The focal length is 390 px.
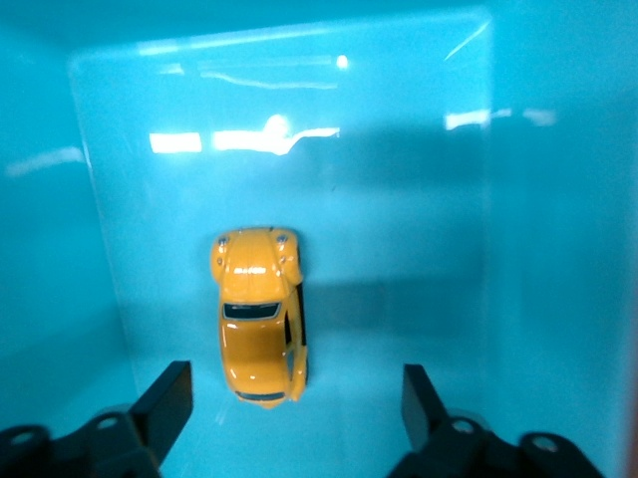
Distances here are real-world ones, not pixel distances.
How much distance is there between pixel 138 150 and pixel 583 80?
21.5cm

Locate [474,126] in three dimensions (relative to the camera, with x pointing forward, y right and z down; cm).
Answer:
(20.3, 8.0, -6.1)

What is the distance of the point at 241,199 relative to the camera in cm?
22.1

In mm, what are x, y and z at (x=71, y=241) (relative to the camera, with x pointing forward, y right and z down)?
(201, -131, -1)

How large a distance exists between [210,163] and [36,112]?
83mm

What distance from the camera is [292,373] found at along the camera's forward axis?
215 millimetres

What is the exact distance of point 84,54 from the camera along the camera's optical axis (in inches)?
7.95

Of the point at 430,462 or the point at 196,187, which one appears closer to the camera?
the point at 430,462

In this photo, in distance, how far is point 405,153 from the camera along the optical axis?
0.684ft

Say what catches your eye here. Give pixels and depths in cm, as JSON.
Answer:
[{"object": "turquoise bin", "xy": [557, 199], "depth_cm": 15.9}, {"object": "yellow beetle car", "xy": [256, 315], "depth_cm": 20.0}]

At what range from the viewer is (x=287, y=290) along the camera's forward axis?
0.687ft

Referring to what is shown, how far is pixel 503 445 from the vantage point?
107 millimetres

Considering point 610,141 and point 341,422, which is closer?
point 610,141

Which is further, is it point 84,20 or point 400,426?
point 400,426

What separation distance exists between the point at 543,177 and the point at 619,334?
0.227ft

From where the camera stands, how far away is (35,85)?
182 millimetres

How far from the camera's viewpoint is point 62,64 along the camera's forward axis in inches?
7.76

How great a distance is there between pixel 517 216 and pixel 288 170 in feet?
0.397
